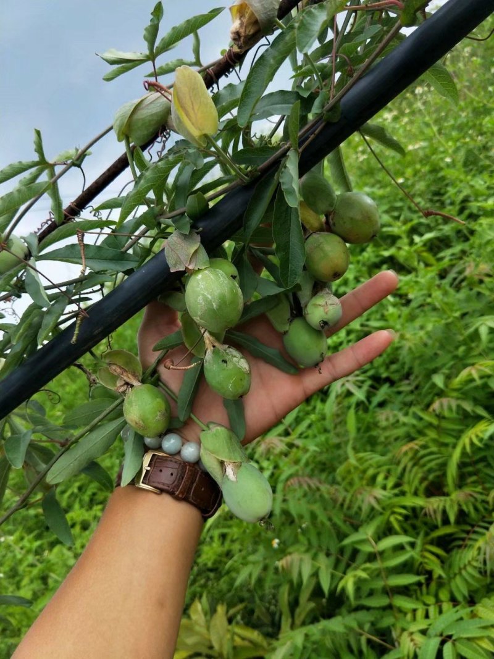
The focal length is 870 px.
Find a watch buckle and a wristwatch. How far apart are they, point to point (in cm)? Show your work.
Watch buckle: pixel (146, 470), depth ~ 58.6 cm
Wristwatch: pixel (180, 482), depth ~ 58.4 cm
Gap in the image plane ~ 2.4 cm
Depth gap = 58.6 - 58.4 = 0.2 cm
Distance = sqrt(gap in the image plane**2 + depth gap**2) = sqrt(2.4**2 + 0.2**2) = 2.4 cm
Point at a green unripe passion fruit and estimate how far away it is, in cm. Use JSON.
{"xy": [213, 300], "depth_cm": 47.5}
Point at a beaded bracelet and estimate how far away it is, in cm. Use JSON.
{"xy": [176, 446], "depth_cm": 57.8}
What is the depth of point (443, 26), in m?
0.425
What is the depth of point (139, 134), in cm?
51.5
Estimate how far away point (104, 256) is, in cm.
53.0
